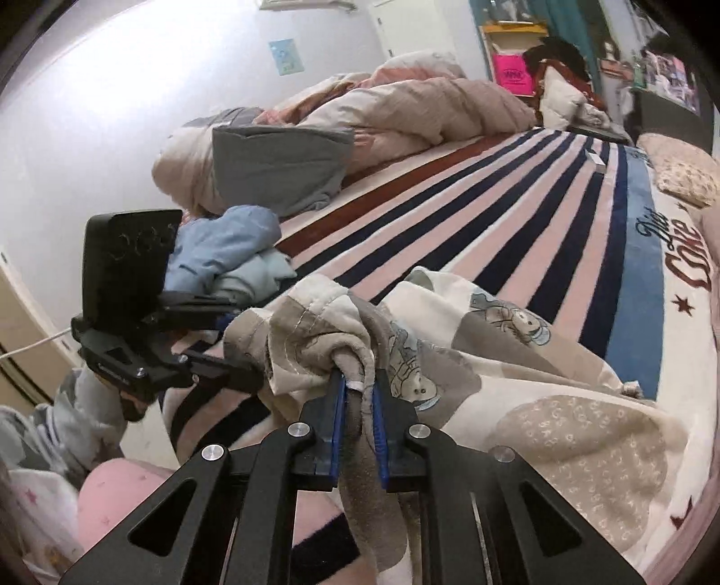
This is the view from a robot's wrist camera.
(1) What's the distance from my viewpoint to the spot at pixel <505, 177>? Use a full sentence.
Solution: In this image, the depth of the spot at pixel <505, 177> is roughly 46.2 cm.
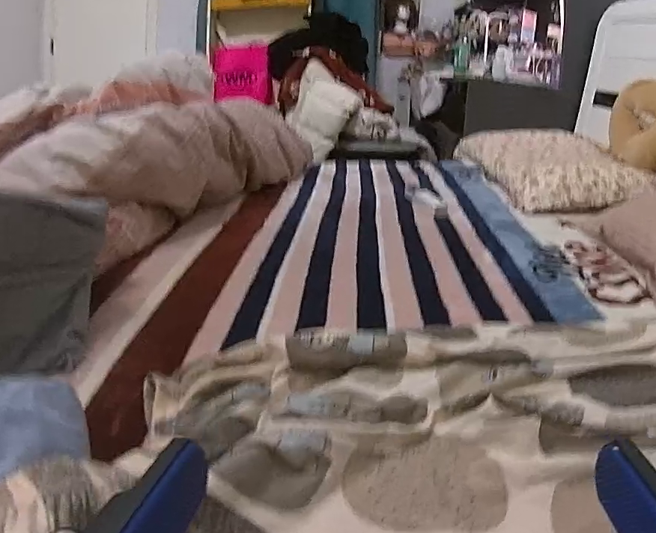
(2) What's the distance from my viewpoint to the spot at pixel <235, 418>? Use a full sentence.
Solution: In this image, the depth of the spot at pixel <235, 418> is roughly 31.0 cm.
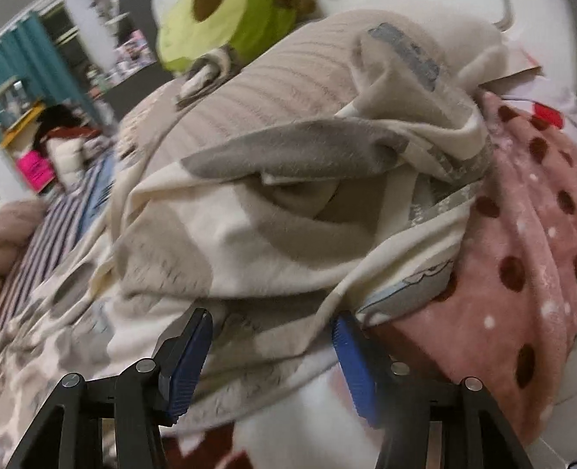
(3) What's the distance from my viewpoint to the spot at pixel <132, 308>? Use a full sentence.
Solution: In this image, the depth of the spot at pixel <132, 308> is roughly 14.5 cm.
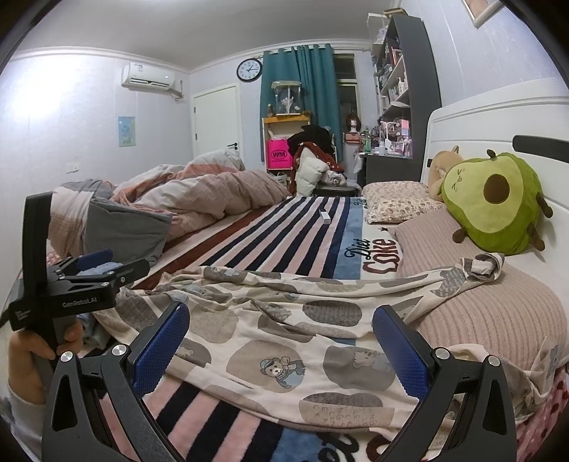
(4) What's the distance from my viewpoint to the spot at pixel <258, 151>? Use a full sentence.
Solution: In this image, the depth of the spot at pixel <258, 151> is roughly 309.4 cm.
